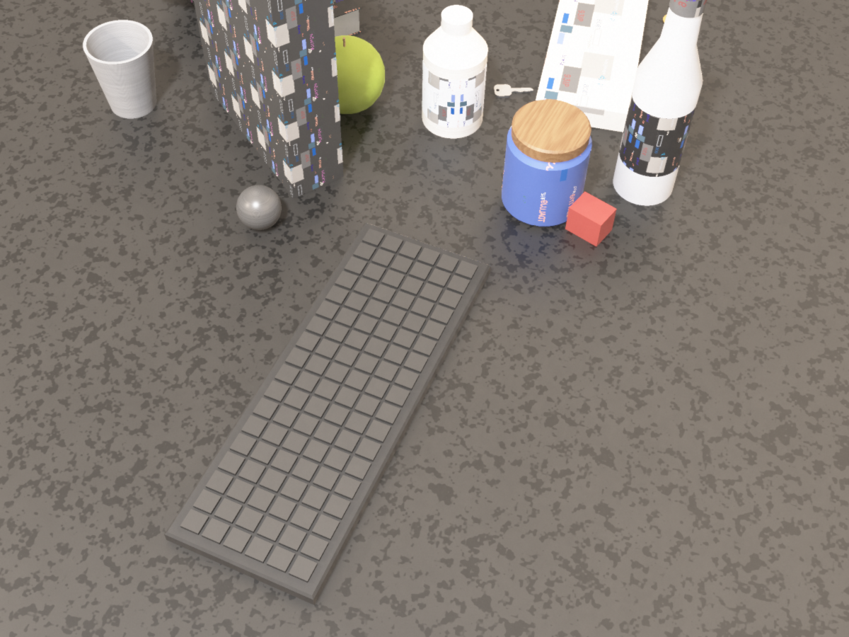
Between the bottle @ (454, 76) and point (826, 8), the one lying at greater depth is point (826, 8).
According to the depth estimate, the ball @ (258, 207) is 1.021 meters from the camera.
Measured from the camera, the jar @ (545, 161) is 0.990 meters away.
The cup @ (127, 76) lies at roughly 1.092 meters from the camera.
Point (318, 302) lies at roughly 0.983 meters from the camera.
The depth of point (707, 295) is 1.013 meters.
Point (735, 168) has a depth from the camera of 1.113 meters.
